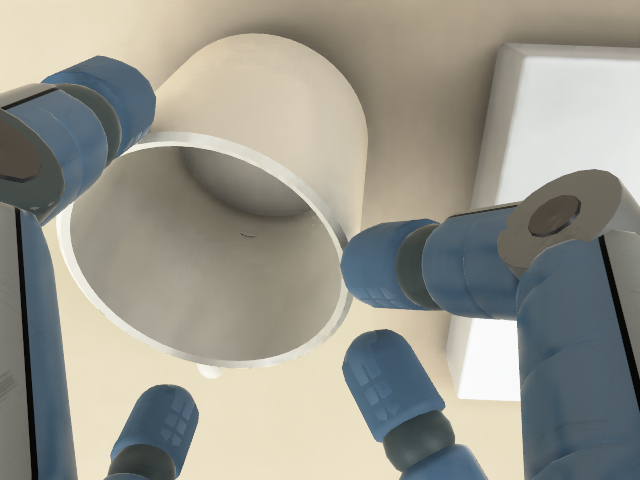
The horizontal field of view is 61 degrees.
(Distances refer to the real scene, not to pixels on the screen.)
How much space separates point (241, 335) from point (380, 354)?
6.6 cm

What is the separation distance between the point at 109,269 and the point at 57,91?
95 mm

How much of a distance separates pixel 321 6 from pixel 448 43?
0.176ft

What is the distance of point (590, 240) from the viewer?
76mm

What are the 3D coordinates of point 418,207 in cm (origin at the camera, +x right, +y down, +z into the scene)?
(4.6, -1.5, 25.6)

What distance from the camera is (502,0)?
0.215 m

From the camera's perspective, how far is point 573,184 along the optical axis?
0.087 meters

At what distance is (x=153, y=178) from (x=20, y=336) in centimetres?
16.4

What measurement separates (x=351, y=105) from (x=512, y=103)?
2.34 inches

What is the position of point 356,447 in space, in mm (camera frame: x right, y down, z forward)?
(22, 125, 329)

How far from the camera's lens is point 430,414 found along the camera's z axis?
0.462 feet

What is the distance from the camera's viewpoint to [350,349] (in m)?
0.153

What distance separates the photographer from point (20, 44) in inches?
8.92

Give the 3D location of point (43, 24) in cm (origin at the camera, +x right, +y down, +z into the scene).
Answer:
(-11.3, -8.8, 22.3)

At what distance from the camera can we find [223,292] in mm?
213

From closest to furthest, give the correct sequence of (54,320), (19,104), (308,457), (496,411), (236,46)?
1. (54,320)
2. (19,104)
3. (236,46)
4. (496,411)
5. (308,457)

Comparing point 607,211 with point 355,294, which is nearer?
point 607,211

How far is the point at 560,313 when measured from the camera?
2.72 inches

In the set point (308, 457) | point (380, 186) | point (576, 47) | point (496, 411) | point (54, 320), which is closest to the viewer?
point (54, 320)

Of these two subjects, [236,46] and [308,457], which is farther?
[308,457]

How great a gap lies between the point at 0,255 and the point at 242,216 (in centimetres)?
18.7

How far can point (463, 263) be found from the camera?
0.327ft
